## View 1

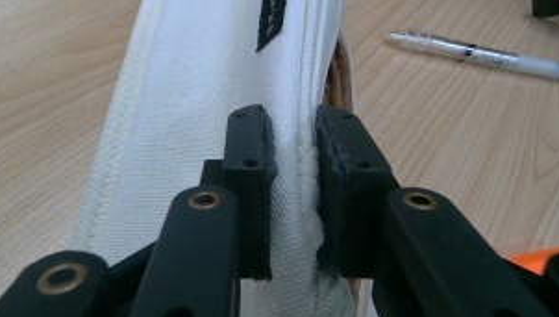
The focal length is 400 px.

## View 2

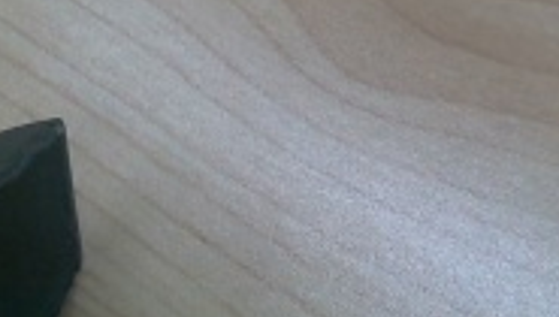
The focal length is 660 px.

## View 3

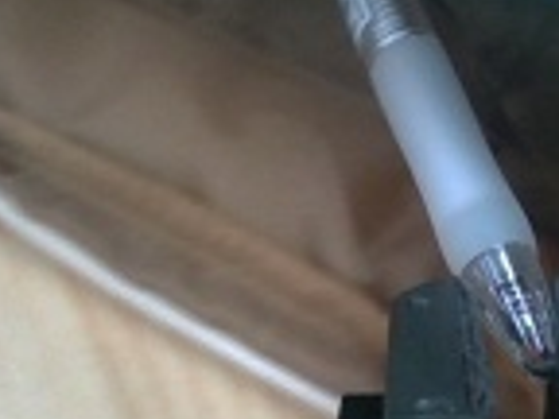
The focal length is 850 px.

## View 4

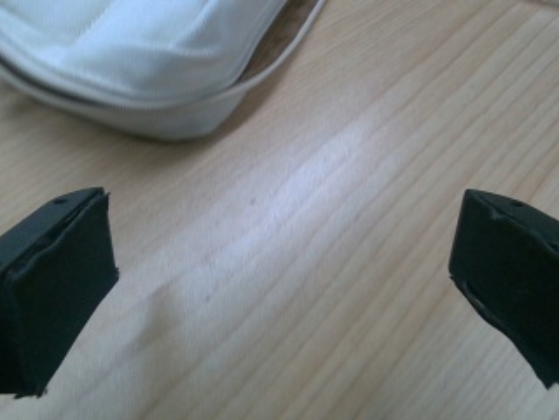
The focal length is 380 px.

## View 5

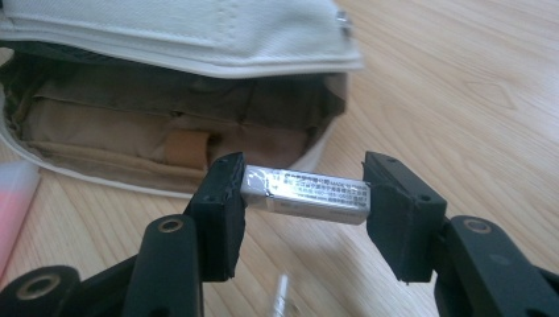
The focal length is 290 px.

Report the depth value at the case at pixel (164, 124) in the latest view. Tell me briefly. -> Depth: 0.175 m.
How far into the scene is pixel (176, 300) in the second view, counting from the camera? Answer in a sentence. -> That's 0.098 m.
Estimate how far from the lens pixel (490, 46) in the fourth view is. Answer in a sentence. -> I'd estimate 0.194 m.
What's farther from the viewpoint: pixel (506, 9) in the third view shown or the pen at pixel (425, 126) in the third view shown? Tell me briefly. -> pixel (506, 9) in the third view shown
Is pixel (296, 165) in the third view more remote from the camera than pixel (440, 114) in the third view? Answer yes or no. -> Yes
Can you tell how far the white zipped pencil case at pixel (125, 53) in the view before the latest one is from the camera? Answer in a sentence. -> The camera is 0.125 m from the white zipped pencil case at pixel (125, 53) in the view before the latest one.
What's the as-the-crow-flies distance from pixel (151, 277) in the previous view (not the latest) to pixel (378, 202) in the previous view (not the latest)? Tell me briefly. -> Looks like 0.089 m.
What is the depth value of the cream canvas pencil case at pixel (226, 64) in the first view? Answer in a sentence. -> It's 0.188 m away.
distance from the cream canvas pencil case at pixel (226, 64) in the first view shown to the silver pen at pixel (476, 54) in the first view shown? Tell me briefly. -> About 0.177 m, straight-line.
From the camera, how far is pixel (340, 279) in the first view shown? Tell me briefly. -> 0.096 m.
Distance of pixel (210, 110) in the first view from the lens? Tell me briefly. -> Somewhere near 0.178 m.
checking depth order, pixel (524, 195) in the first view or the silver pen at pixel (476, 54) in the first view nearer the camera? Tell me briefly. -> Looks like pixel (524, 195) in the first view.
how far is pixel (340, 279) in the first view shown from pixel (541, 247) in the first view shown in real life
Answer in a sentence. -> They're about 0.175 m apart.
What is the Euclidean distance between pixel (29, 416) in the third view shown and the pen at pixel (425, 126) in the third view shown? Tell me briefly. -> Roughly 0.080 m in a straight line.
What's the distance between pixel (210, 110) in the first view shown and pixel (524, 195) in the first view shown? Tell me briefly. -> roughly 0.183 m
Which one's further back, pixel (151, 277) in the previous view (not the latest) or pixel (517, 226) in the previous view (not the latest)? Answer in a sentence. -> I think pixel (151, 277) in the previous view (not the latest).
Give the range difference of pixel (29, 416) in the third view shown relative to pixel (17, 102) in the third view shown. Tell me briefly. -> Approximately -0.021 m.
